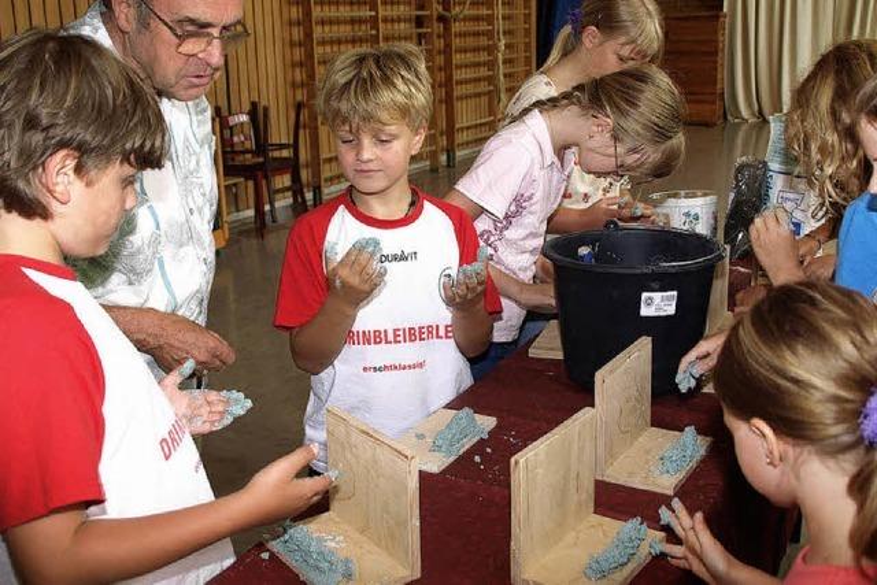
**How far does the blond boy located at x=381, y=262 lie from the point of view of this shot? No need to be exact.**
2.7 m from the camera.

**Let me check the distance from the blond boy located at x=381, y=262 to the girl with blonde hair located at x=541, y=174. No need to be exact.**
Approximately 0.5 m.

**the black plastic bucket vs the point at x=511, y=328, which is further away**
It would be the point at x=511, y=328.

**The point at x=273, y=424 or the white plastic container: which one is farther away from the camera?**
The point at x=273, y=424 is further.

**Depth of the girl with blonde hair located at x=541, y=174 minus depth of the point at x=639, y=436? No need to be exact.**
0.5 m.

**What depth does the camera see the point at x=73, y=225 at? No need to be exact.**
Roughly 2.0 m from the viewpoint.

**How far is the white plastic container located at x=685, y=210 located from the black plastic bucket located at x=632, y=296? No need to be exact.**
Close to 0.6 m.

